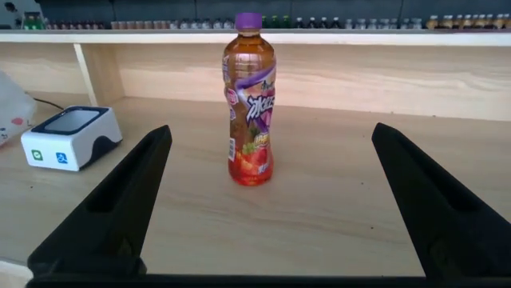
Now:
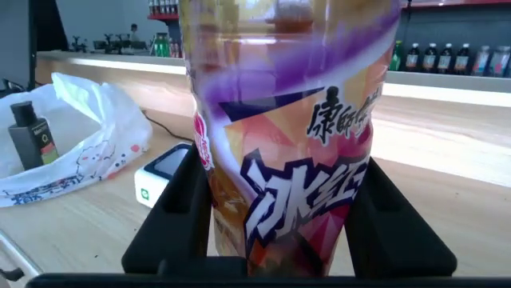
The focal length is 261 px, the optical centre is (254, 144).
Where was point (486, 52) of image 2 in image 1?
[350, 24]
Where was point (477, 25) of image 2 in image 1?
[341, 1]
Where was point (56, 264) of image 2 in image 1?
out of view
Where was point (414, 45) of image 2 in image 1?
[298, 19]
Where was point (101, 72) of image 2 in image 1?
out of view
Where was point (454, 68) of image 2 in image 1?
hidden
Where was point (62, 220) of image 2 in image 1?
out of view
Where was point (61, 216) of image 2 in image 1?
out of view
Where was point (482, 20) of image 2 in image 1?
out of view
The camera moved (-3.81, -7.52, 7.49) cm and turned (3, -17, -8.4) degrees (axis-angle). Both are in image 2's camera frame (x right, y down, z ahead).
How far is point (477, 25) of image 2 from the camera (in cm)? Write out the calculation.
Match in image 1: (341, 1)
Lens distortion: small
With the camera's turn undone = (341, 1) rotated by (-3, 17, 8.4) degrees = (459, 18)
Shift in x = 459 − 477 = -18 px
Pixels from centre = 459 − 254 = 205 px
Depth = (focal length × move right − pixels from centre × move ahead) / shift = (261 × (-3.81) − 205 × 7.49) / (-18) = (-994.41 − 1535.45) / (-18) = -2529.86 / (-18) = 140.5 cm
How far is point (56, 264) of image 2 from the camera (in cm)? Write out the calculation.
Match in image 1: out of view, so can't triangulate
Depth by eye ≈ 21.8 cm
